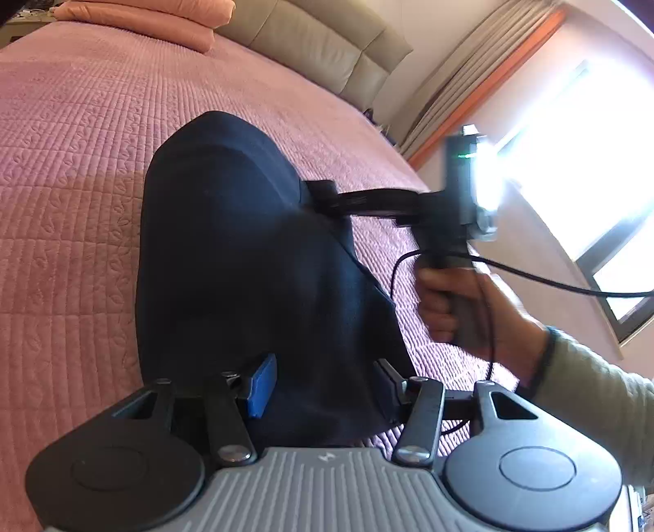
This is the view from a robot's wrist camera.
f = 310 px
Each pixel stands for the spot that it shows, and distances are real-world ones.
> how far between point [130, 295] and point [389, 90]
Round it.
approx. 7 feet
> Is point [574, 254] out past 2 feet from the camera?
yes
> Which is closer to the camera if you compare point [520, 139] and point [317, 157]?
point [317, 157]
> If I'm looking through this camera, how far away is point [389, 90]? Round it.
approx. 6 feet
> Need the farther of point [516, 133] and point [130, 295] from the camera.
point [516, 133]
